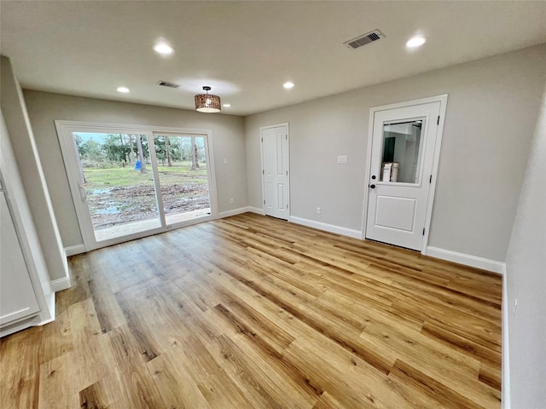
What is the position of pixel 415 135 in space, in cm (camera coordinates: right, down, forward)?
(197, -95, 295)

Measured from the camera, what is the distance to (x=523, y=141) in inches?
87.0

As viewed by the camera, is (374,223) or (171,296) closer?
(171,296)

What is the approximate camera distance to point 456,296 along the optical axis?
2.14 m

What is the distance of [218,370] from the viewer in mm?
1480

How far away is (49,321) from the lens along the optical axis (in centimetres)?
198

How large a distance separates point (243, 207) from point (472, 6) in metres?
5.02

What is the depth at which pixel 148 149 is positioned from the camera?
4.01 metres

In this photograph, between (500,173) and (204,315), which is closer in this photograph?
(204,315)

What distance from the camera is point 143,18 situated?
1.54 metres

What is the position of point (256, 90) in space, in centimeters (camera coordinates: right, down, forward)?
(-25, -174, 326)

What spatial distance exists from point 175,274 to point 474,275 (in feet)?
11.8

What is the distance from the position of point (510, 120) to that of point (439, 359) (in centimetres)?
250

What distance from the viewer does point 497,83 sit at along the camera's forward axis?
2264 millimetres

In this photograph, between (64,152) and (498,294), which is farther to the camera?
(64,152)

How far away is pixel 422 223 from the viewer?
2.99 m

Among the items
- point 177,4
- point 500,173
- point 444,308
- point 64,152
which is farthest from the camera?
point 64,152

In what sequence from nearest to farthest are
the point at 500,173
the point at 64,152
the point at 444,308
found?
the point at 444,308
the point at 500,173
the point at 64,152

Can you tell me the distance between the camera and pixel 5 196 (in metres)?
1.72

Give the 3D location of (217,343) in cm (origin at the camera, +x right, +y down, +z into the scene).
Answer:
(-44, 111, 169)

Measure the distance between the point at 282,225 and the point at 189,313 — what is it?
283cm

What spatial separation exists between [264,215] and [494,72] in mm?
4446

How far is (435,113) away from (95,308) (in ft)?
14.6
